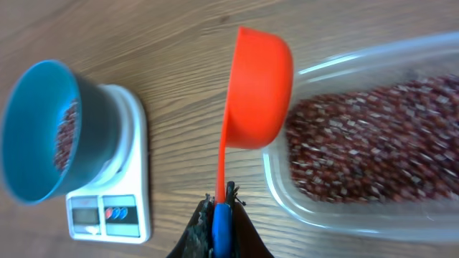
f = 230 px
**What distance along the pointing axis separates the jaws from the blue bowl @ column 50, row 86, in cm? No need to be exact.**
24 cm

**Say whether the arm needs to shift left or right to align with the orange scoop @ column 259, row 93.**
Right

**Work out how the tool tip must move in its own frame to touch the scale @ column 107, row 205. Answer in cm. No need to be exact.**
Left: 17 cm, down: 16 cm, forward: 17 cm

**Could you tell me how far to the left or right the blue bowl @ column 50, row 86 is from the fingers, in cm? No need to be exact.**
Left: 25 cm

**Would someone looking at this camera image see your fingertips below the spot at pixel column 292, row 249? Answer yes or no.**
No

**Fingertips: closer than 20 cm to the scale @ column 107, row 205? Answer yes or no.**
No

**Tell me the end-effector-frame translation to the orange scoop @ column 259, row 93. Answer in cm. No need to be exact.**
Right: 1 cm, up: 4 cm, forward: 3 cm

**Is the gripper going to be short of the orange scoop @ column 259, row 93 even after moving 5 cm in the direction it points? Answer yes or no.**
No

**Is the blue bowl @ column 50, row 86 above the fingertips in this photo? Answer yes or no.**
Yes

